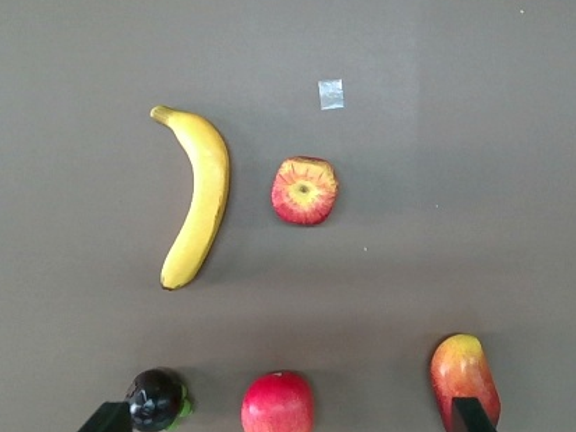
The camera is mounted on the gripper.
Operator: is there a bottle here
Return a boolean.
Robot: False
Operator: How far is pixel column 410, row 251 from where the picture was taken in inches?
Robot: 22.8
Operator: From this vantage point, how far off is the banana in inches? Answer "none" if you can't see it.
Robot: 21.8
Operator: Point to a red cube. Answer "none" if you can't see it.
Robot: none
